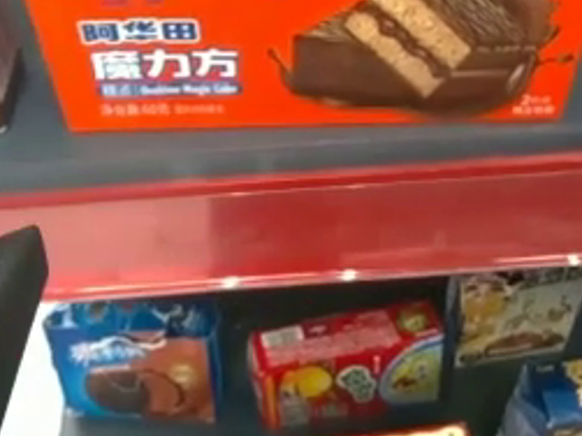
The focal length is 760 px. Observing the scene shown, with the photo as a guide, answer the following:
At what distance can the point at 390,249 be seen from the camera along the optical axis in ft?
0.898

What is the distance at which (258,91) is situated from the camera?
0.860 feet

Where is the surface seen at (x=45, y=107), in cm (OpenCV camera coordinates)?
(-9.0, -4.0, 28.3)

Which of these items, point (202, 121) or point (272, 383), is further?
point (272, 383)

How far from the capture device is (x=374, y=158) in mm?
264

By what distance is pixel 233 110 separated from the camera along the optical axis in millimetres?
268

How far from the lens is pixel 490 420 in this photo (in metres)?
0.617

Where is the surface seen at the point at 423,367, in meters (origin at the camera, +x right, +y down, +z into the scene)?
(0.106, 0.120, 0.601)

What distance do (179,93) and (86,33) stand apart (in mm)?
35

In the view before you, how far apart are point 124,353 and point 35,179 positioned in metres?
0.368

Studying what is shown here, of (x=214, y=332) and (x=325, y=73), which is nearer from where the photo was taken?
(x=325, y=73)

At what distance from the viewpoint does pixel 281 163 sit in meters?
0.263

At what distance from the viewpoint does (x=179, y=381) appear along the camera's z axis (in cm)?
62.2

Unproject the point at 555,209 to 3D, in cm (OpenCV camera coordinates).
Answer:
(9.2, -0.2, 26.9)

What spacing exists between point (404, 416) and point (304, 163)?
1.399 ft

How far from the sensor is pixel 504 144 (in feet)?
0.869

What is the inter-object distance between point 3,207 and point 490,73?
16.8 cm

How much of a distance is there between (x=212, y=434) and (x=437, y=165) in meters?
0.449

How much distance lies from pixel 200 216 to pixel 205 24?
0.062m

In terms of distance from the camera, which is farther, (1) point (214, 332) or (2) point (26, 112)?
(1) point (214, 332)

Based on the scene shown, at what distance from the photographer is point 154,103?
0.265 metres
